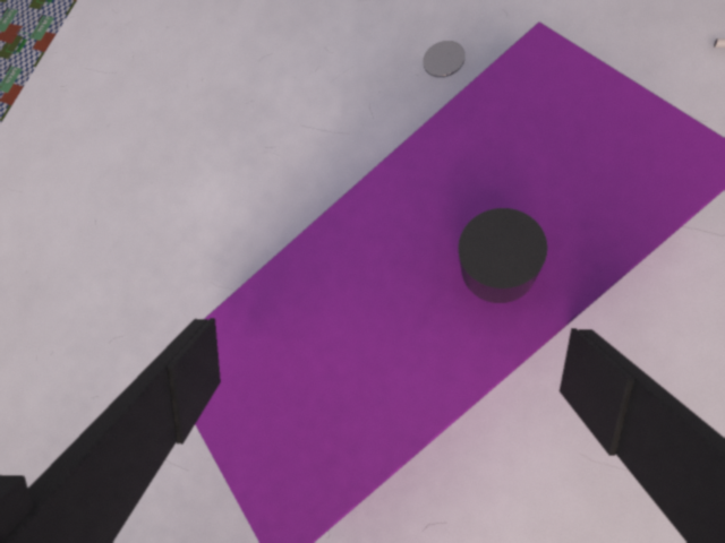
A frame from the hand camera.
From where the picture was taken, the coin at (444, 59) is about 9.1 in away.
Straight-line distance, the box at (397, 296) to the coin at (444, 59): 6.2 in.
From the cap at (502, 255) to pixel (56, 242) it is 11.5 in.
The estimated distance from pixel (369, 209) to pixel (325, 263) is 1.1 in.
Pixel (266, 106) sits 10.2 in from the camera.
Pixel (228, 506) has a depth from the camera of 7.9 in.
